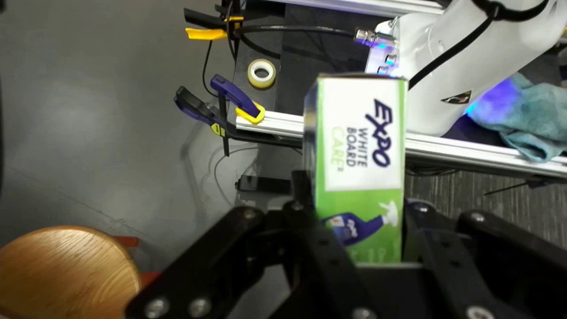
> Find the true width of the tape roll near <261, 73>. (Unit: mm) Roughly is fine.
47 millimeters.
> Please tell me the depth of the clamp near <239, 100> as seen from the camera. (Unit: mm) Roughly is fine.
444 millimeters.
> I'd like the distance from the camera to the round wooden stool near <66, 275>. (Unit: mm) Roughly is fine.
655 millimeters.
